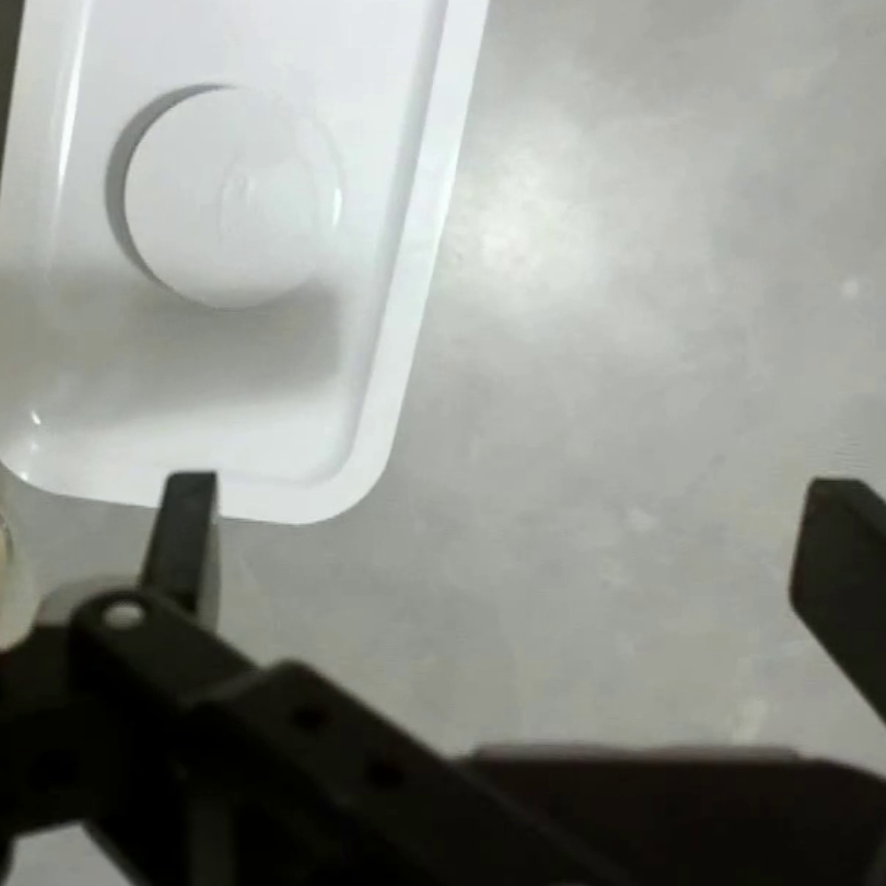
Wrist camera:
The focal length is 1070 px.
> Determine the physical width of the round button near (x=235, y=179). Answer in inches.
2.0 inches
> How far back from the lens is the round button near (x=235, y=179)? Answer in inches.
9.9 inches
